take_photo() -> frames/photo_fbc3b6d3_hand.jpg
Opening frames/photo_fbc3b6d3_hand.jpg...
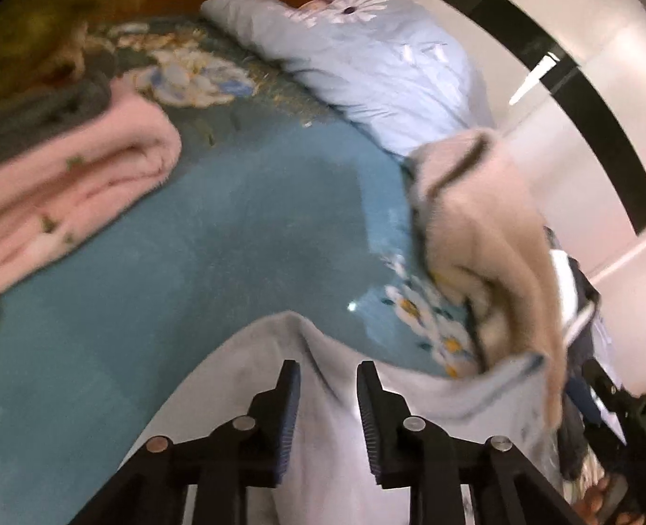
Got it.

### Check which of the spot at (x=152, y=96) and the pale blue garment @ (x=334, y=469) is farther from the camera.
the spot at (x=152, y=96)

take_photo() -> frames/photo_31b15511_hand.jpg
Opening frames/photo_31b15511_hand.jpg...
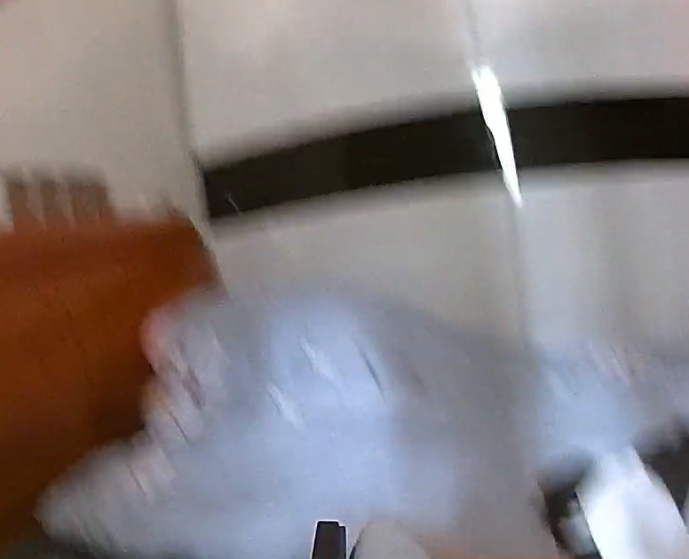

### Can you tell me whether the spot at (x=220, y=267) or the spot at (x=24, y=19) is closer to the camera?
the spot at (x=24, y=19)

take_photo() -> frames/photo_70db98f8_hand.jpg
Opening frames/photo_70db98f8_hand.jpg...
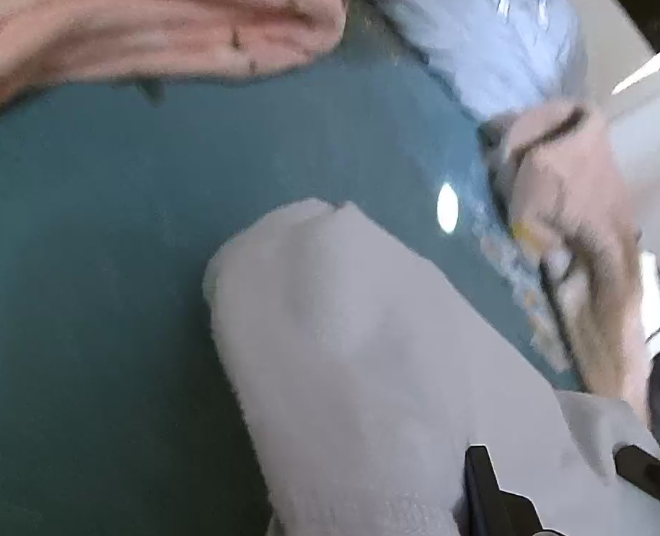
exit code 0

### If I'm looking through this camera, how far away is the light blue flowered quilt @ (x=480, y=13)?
30.2 inches

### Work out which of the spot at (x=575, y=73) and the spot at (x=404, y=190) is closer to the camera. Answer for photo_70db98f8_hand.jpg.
the spot at (x=404, y=190)

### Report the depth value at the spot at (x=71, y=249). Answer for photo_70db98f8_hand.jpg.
5.5 inches

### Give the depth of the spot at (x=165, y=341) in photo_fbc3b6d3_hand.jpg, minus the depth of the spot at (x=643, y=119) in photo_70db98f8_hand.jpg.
-49.0 inches

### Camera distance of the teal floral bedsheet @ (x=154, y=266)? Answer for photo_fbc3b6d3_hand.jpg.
6.1 inches

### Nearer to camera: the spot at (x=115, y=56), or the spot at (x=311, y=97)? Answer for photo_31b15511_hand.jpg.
the spot at (x=115, y=56)

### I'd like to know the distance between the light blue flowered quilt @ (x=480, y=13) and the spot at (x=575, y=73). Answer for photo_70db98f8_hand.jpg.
13.6 inches

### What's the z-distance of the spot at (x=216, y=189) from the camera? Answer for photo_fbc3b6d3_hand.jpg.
8.5 inches

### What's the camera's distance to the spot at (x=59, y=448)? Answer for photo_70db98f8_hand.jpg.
4.1 inches

